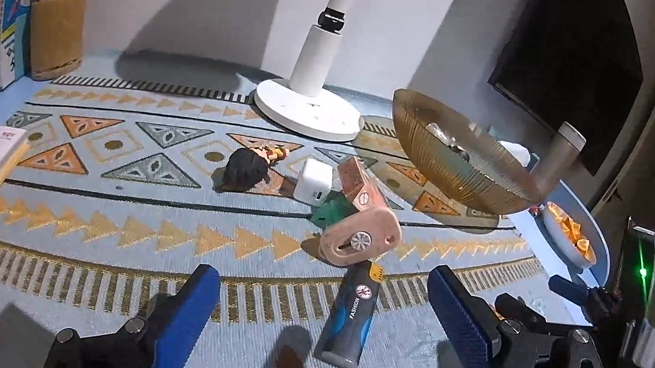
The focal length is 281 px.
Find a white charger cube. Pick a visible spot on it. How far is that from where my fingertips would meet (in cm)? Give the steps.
Where the fingertips would meet: pixel (321, 263), depth ≈ 13.1 cm
White charger cube: pixel (314, 182), depth ≈ 22.3 cm
Ahead = object depth − fingertip depth = 22.3 − 13.1 = 9.2 cm
Right of the fingertips ≈ -0.6 cm
Down from the fingertips ≈ -4.1 cm
Straight-line distance = √(ahead² + right² + down²) = √(9.2² + (-0.6)² + (-4.1)²) = 10.1 cm
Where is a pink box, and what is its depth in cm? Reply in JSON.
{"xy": [360, 186], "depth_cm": 20.7}
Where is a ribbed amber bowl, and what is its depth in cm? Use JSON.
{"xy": [461, 159], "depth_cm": 26.1}
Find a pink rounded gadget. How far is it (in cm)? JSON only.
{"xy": [360, 242], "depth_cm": 18.5}
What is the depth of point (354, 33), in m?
0.41
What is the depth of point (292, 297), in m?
0.16
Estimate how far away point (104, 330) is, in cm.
9.9
